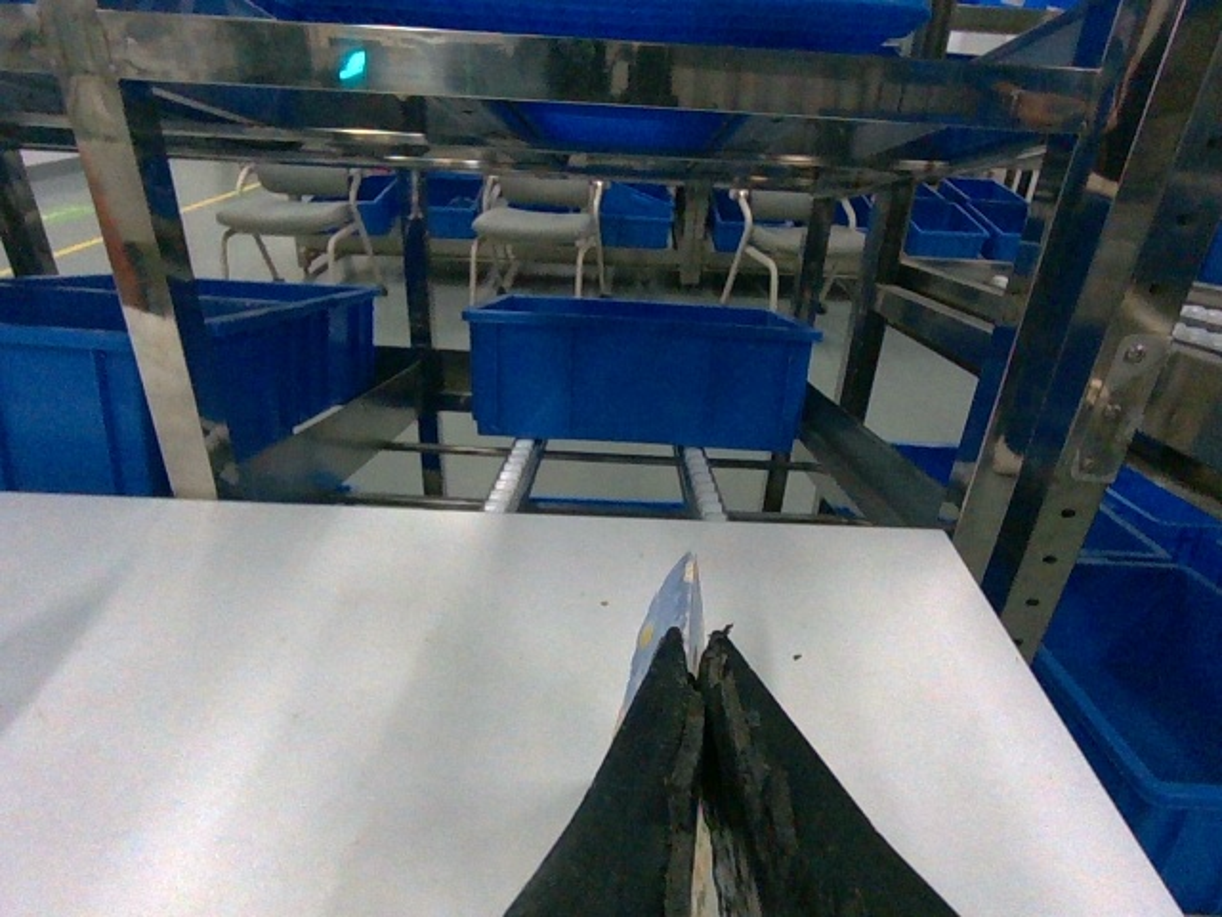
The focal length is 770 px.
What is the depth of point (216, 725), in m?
0.420
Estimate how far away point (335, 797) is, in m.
0.382
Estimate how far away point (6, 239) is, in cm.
127.5
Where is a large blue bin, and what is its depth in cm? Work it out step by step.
Location: (732, 381)
Edges: (471, 363), (805, 381)
Size in pixels = √((805 - 471)² + (381 - 363)²) = 334 px
True size ≈ 44.1 cm
Distance from the camera = focal length · true size / size in pixels = 770 · 44.1 / 334 = 101.7 cm
